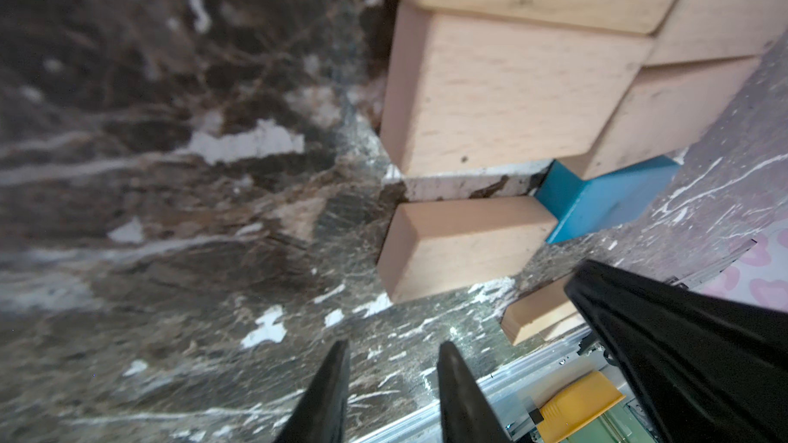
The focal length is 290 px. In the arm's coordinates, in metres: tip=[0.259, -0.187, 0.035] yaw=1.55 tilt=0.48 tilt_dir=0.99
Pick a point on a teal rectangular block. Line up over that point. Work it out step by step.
Teal rectangular block: at (598, 203)
Spot straight below the gripper: (370, 295)
Error right in the image ≈ 0.083 m
Error up in the image ≈ 0.029 m
Image right, in the arm's axes = (cos(yaw), sin(yaw)) = (cos(1.55), sin(1.55)) = (0.021, 1.000)
Image up, in the arm's axes = (-sin(yaw), cos(yaw)) = (-1.000, 0.021)
Move = error right * image right + error up * image up = 0.083 * (0.021, 1.000) + 0.029 * (-1.000, 0.021) = (-0.027, 0.084) m
Goal = tip + move = (0.259, -0.187) + (-0.027, 0.084) = (0.232, -0.103) m
Length of the move = sqrt((-0.027)^2 + 0.084^2) = 0.088 m
Lined up before the move (within 0.02 m)? 0.088 >= 0.02, so no
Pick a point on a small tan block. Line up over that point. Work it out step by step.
Small tan block: at (454, 245)
Spot straight below the gripper: (370, 295)
Error right in the image ≈ 0.022 m
Error up in the image ≈ 0.033 m
Image right, in the arm's axes = (cos(yaw), sin(yaw)) = (cos(1.55), sin(1.55)) = (0.021, 1.000)
Image up, in the arm's axes = (-sin(yaw), cos(yaw)) = (-1.000, 0.021)
Move = error right * image right + error up * image up = 0.022 * (0.021, 1.000) + 0.033 * (-1.000, 0.021) = (-0.033, 0.023) m
Goal = tip + move = (0.259, -0.187) + (-0.033, 0.023) = (0.226, -0.164) m
Length of the move = sqrt((-0.033)^2 + 0.023^2) = 0.040 m
Lined up before the move (within 0.02 m)? 0.040 >= 0.02, so no
